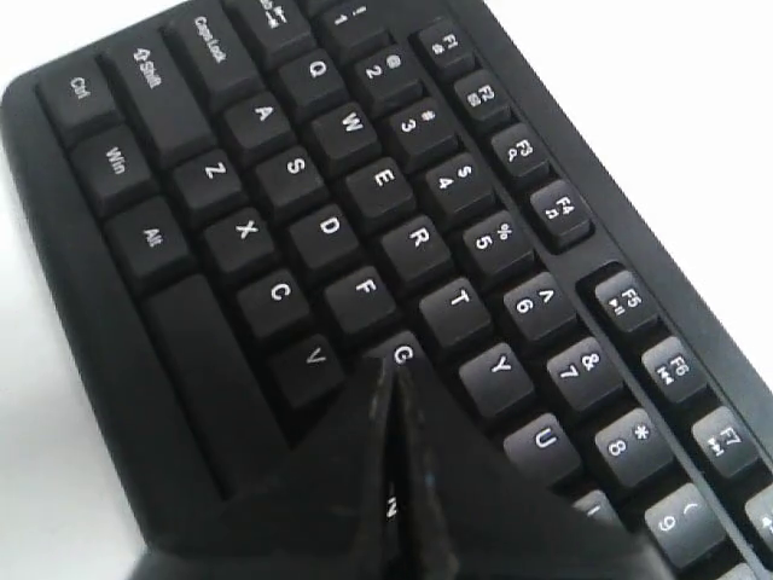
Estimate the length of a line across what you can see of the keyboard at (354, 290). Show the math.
True size ≈ 16.2 cm
Edges: (52, 290), (693, 290)
Size in the image = 693 - 52 = 641 px
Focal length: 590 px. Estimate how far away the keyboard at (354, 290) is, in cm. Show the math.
Depth = focal length * true size / size in the image = 590 * 16.2 / 641 = 14.9 cm
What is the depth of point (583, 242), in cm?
15.4
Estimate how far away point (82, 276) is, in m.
0.150
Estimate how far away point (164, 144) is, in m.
0.157
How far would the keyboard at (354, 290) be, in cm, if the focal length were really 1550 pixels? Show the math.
Depth = focal length * true size / size in the image = 1550 * 16.2 / 641 = 39.2 cm
